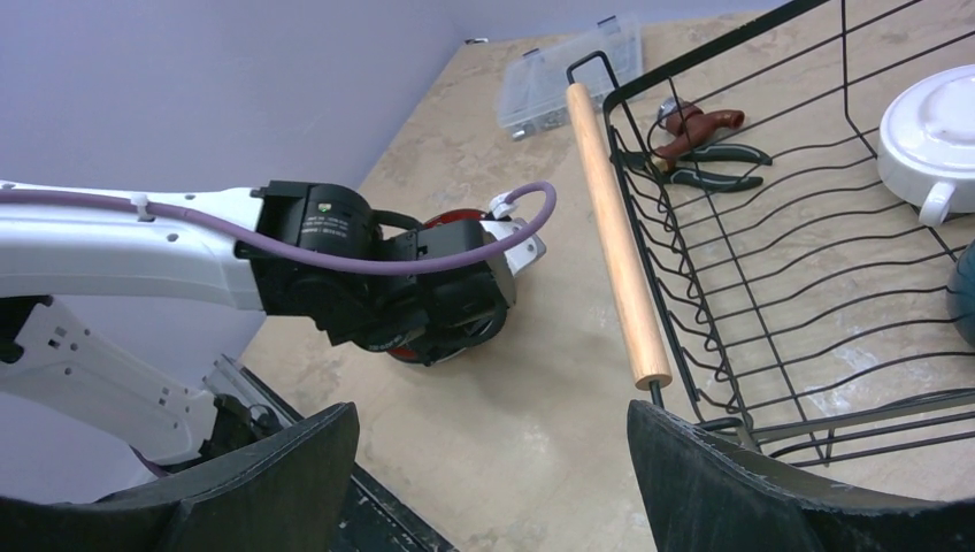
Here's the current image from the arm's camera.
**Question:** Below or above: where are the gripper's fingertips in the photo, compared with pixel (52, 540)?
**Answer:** above

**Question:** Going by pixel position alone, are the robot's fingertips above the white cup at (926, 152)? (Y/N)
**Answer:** N

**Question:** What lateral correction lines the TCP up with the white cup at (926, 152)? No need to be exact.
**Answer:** 310 mm right

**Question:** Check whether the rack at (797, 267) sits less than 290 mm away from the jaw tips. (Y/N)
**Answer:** N

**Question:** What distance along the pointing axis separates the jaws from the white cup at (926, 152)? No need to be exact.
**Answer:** 233 mm

